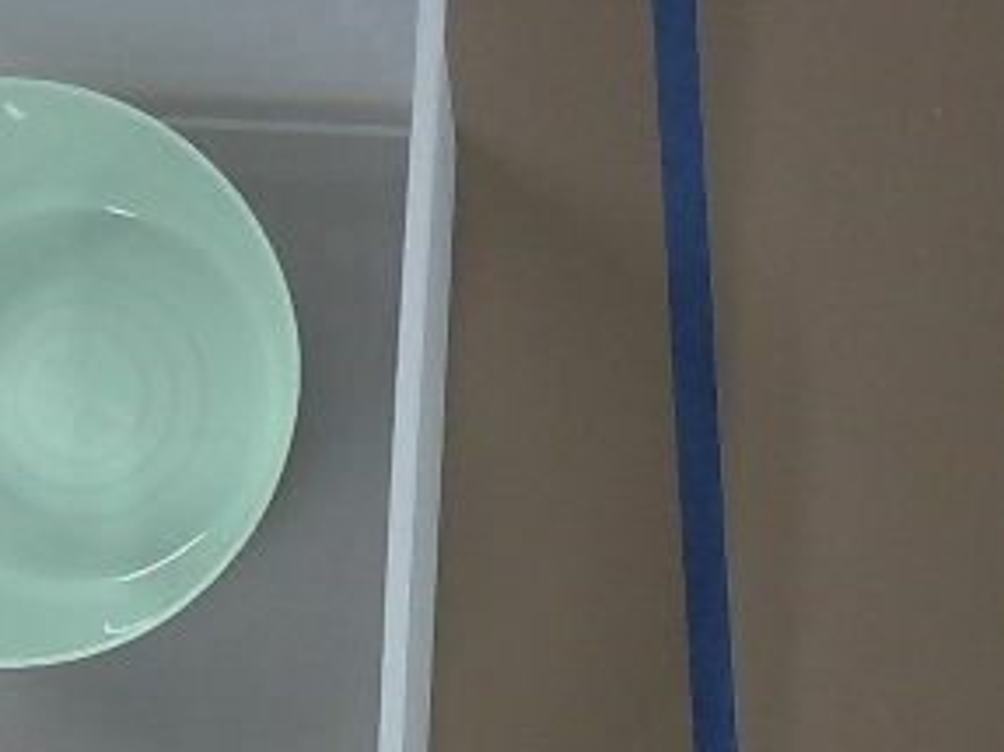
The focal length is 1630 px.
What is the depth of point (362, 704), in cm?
37.3
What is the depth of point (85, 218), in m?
0.370
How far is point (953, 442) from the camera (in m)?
0.371
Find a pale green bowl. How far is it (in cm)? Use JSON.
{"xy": [12, 376], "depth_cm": 37.2}
